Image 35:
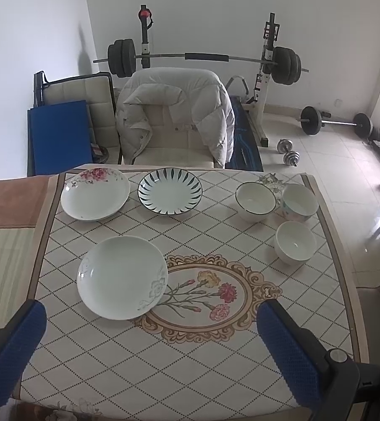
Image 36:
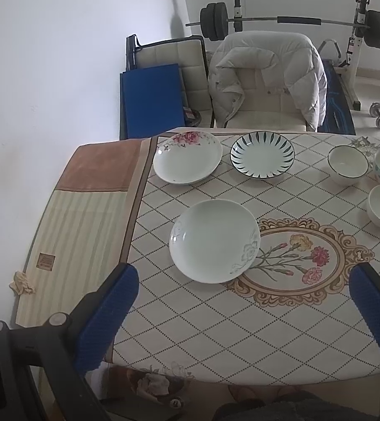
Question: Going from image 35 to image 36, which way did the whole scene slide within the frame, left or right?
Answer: right

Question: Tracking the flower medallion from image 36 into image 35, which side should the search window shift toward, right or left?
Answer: left

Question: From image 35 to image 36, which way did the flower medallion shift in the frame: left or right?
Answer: right

